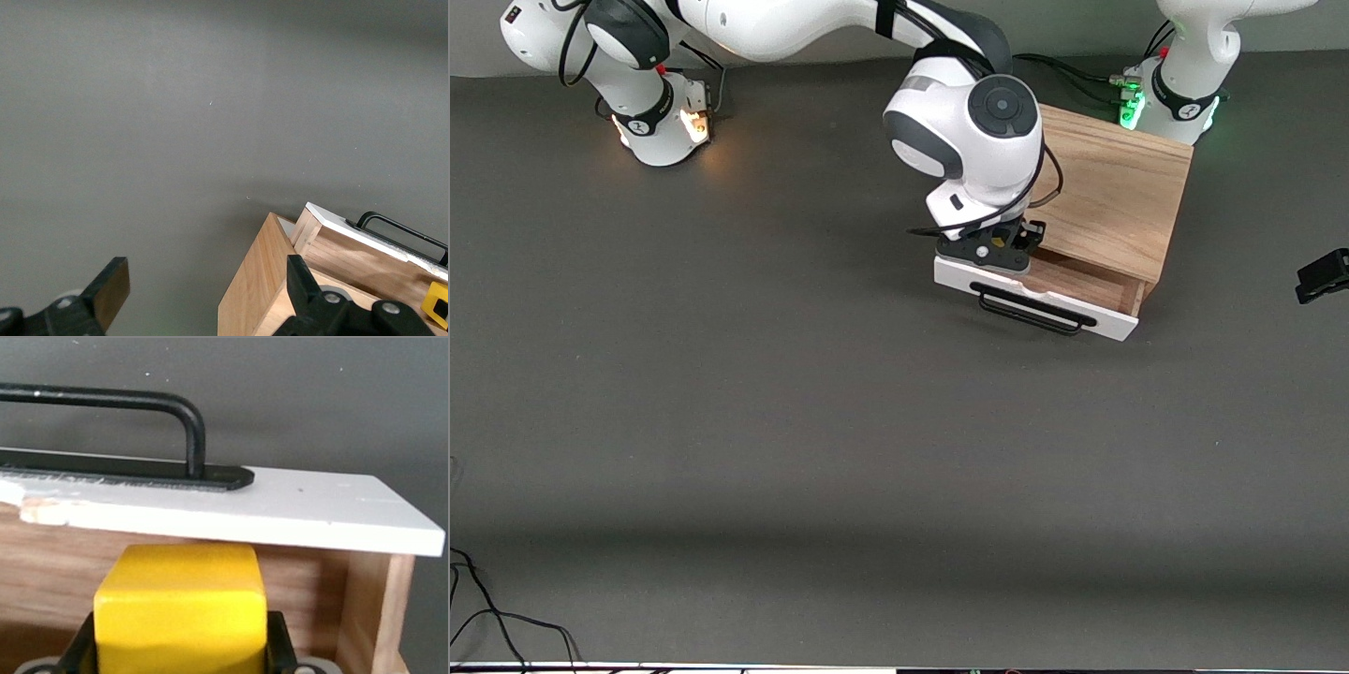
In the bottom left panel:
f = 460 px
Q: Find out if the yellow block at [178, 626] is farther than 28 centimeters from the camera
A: No.
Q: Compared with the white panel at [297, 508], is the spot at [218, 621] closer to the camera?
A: Yes.
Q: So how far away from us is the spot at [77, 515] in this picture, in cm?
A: Around 15 centimeters.
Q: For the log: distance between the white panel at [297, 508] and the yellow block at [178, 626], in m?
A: approx 0.06 meters
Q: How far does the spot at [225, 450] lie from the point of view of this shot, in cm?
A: About 33 centimeters from the camera.
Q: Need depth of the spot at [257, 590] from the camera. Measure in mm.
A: It's about 134 millimeters away.
